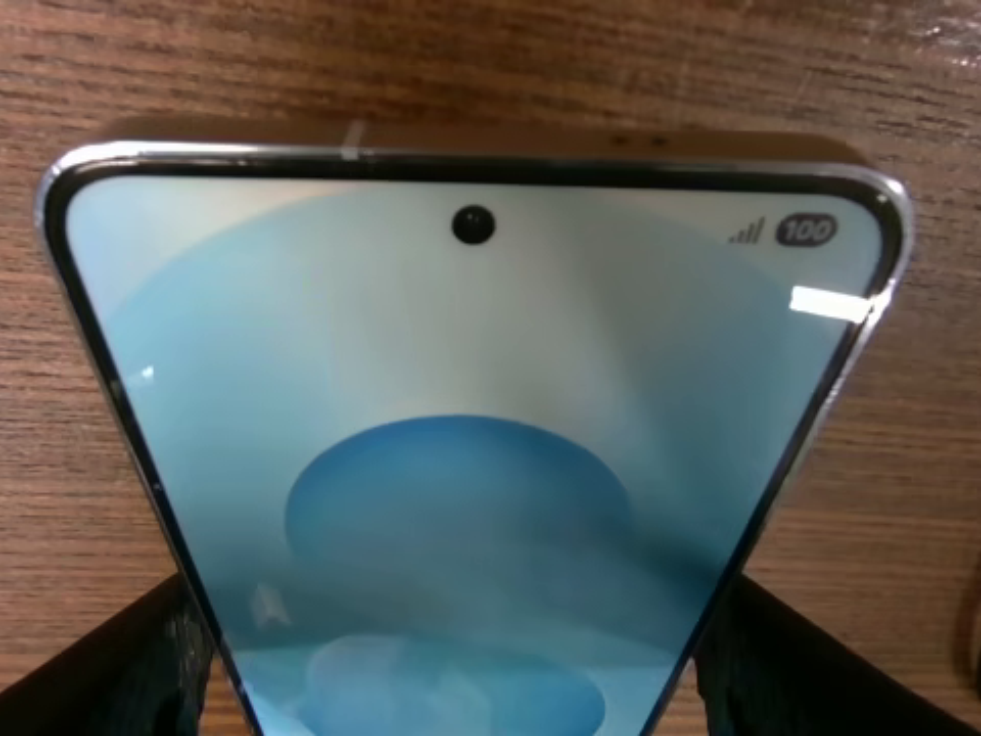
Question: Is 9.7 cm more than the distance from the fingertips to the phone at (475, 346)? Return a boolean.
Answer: true

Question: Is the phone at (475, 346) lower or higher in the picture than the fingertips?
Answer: higher

